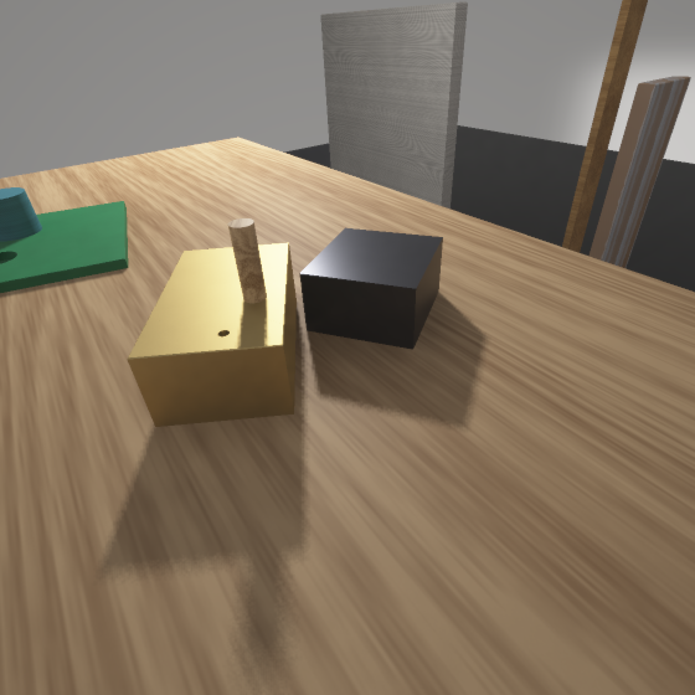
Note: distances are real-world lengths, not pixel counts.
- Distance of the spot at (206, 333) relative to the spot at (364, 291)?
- 93 mm
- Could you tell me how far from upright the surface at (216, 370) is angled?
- 0 degrees
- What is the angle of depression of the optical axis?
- 36 degrees
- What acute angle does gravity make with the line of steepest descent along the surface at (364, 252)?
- 90 degrees
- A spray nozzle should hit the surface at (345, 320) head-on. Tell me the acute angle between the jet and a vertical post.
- 90 degrees
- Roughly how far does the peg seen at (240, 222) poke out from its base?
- 41 mm
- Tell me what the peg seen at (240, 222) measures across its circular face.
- 13 mm
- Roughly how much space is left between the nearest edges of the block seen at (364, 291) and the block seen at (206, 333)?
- 7 mm
